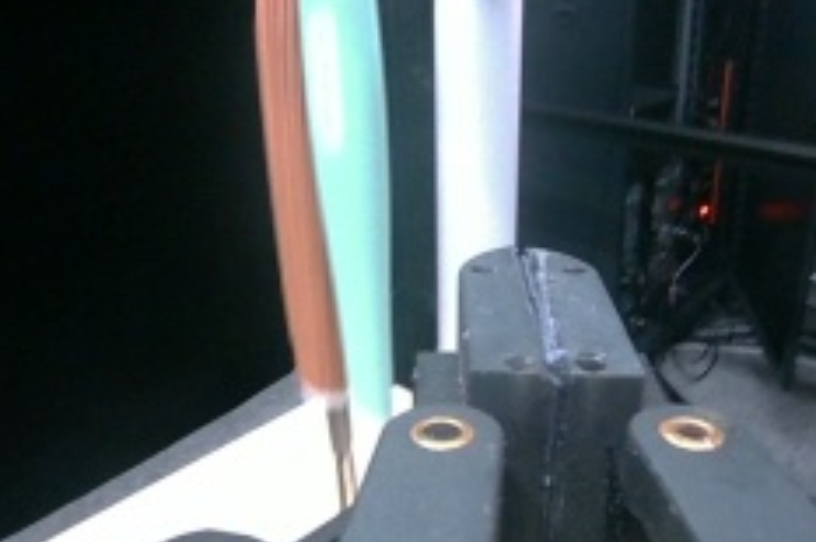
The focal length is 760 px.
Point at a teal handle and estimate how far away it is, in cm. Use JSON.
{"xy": [337, 36], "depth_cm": 13.0}
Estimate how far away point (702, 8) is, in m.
1.94
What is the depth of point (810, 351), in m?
1.96
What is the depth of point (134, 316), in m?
1.33
